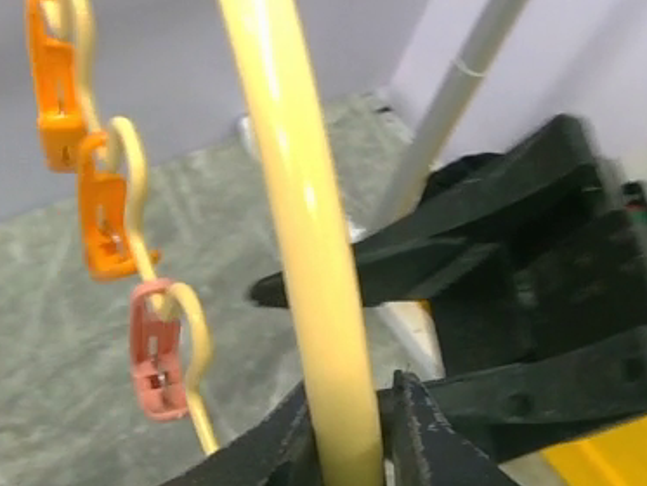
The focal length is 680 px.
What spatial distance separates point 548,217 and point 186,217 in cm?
45.6

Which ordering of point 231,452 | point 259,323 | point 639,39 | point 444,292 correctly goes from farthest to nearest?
point 639,39 > point 259,323 > point 444,292 > point 231,452

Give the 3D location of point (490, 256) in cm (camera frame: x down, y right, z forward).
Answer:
(0.5, 6.0, 24.1)

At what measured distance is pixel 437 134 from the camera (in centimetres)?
50.3

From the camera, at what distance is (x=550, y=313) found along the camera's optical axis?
0.22m

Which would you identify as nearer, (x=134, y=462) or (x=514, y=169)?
(x=514, y=169)

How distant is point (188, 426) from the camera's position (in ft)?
1.68

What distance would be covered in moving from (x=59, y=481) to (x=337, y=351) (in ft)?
1.40

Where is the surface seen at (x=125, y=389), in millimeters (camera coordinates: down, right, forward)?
(110, -147, 514)

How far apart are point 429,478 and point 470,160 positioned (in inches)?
25.59

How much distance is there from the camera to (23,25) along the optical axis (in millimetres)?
461

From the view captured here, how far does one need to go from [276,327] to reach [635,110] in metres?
0.41

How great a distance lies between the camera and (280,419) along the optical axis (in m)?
0.11

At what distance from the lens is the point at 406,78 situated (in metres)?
0.85

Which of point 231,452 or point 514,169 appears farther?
point 514,169

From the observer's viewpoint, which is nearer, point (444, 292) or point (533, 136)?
point (533, 136)

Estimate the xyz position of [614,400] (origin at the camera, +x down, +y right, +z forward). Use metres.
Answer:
(0.042, 0.079, 0.174)

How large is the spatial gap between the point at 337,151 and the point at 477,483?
2.252 ft

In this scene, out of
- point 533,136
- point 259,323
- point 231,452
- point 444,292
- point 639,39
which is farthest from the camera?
point 639,39

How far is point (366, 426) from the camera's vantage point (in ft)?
0.34

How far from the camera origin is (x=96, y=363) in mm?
520

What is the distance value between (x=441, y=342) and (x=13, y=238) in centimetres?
42.2

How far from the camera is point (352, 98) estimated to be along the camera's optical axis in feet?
2.69
